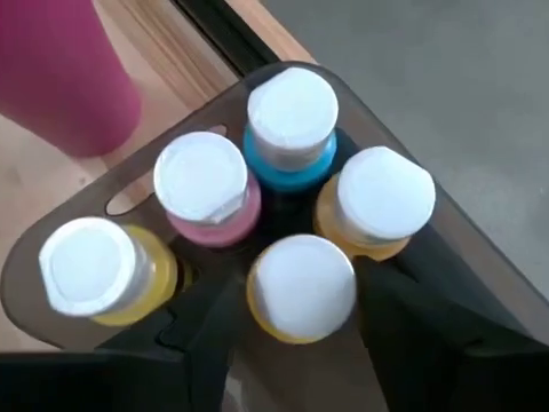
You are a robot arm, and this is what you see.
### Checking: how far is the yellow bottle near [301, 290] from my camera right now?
~95 mm

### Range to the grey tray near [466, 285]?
~180 mm

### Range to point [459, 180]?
~1123 mm

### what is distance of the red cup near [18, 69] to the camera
~135 mm

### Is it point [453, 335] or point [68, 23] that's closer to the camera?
point [453, 335]

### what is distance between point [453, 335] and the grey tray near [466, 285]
~134 mm

